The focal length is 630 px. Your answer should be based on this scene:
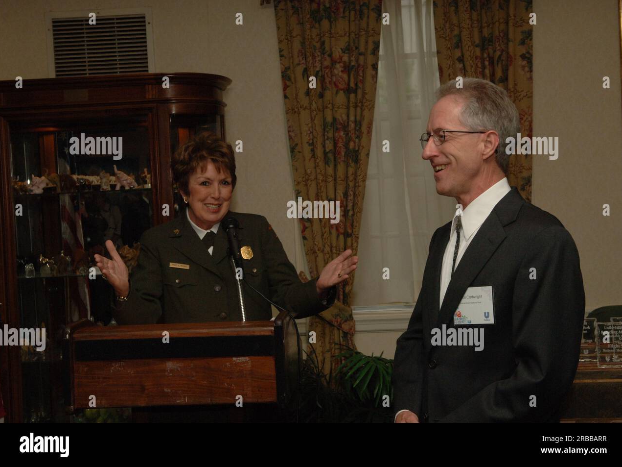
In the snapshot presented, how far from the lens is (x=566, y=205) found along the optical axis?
4396 millimetres

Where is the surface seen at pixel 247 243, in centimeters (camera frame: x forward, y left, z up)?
(246, 25, -4)

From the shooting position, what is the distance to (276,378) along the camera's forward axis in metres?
1.57

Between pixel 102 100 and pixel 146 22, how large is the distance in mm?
825

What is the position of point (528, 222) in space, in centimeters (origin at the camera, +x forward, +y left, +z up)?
(158, -55, 3)

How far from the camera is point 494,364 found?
1.57 meters

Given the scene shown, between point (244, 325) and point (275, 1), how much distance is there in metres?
3.31

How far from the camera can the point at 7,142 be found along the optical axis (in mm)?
4065

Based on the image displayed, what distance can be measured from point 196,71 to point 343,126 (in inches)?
44.0

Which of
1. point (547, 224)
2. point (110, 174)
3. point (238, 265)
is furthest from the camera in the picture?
point (110, 174)

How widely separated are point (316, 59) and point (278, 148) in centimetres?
67

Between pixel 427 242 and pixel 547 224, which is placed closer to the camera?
pixel 547 224

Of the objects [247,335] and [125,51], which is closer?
[247,335]

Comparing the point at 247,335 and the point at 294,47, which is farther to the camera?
the point at 294,47

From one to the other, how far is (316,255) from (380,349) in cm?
82

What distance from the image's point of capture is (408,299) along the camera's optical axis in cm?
451

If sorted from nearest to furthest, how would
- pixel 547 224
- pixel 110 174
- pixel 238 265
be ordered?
pixel 547 224, pixel 238 265, pixel 110 174

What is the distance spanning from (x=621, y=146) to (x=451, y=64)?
4.33 ft

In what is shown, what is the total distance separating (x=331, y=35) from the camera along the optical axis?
4.34 m

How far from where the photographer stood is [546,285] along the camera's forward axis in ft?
4.79

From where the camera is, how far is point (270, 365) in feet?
5.16

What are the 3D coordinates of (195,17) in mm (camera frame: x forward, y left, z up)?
(4456, 816, 1527)

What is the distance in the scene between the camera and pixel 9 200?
13.4 feet
